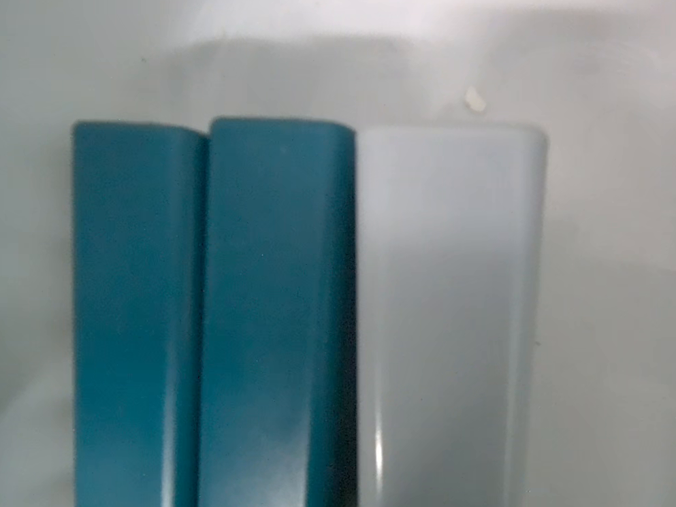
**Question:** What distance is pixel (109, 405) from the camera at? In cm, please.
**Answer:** 9.3 centimeters

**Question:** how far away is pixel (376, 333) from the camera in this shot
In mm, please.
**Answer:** 67 millimeters

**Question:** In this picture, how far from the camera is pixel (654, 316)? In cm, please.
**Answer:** 8.4 centimeters

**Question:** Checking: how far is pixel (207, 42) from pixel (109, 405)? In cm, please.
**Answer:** 7.5 centimeters

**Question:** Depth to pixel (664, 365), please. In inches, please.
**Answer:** 3.2 inches

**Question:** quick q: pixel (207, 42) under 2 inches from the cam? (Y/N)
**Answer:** N

